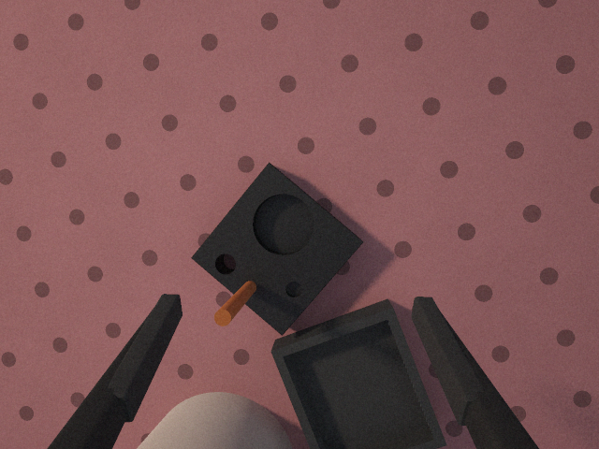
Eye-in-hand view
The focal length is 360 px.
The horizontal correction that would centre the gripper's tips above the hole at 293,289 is 2.7 centimeters.
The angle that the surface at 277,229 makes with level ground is 0°.
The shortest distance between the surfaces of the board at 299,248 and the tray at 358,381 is 0.7 centimeters.
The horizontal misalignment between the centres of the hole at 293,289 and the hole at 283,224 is 4.4 centimeters.
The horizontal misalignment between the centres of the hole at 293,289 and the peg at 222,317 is 2.9 centimeters.
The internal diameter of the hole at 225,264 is 1.4 centimeters.
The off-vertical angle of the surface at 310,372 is 90°.
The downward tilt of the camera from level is 84°.
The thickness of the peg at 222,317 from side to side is 0.9 centimeters.
